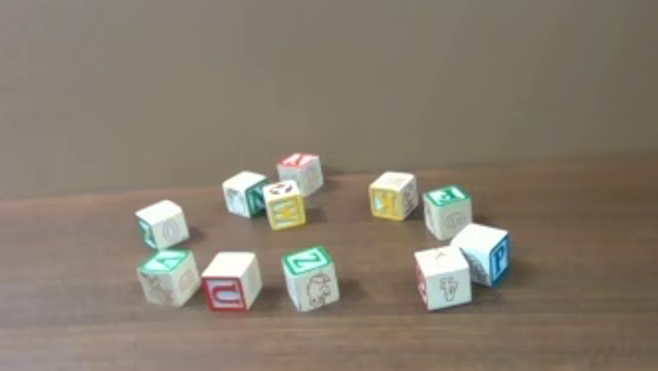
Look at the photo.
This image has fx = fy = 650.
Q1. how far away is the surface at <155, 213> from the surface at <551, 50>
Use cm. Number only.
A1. 37.6

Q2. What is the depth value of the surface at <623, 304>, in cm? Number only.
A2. 39.3

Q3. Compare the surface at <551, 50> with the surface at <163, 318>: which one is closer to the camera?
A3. surface at <163, 318>

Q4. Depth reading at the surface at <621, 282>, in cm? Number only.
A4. 41.2

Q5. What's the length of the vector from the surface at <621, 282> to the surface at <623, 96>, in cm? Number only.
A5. 23.2

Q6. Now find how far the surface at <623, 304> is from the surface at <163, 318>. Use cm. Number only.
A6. 31.3

